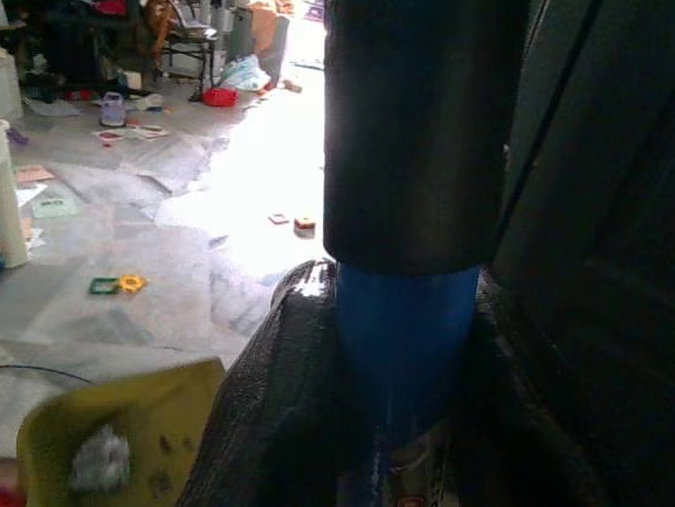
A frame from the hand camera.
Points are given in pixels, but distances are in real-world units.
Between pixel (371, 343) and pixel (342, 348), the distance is 6 mm.
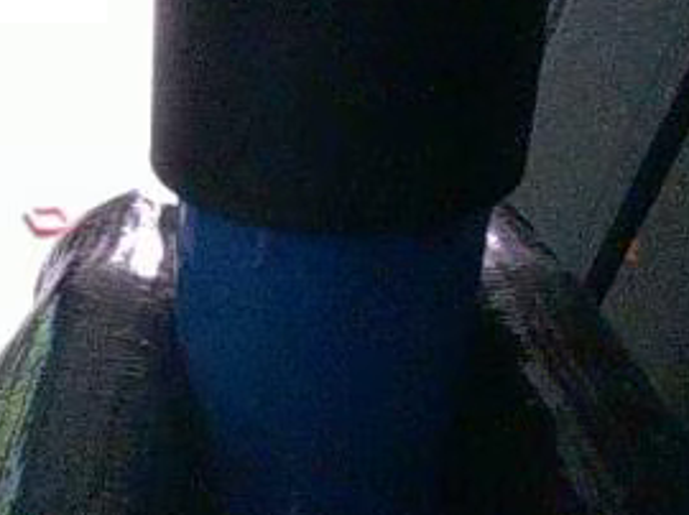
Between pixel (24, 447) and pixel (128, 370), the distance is 8 mm.
